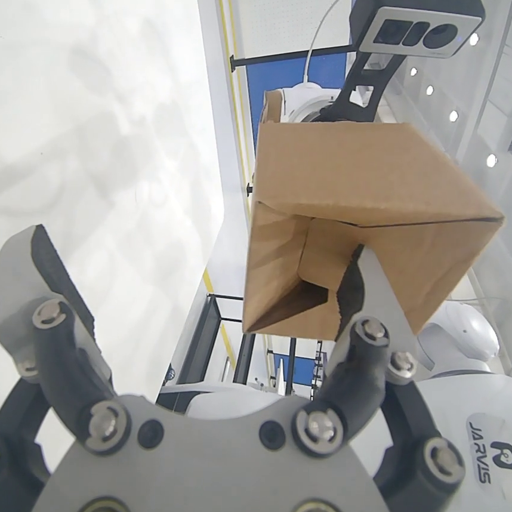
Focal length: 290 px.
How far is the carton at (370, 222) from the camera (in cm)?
10.0
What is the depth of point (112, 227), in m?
0.312
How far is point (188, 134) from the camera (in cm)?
49.7
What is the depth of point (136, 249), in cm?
36.3
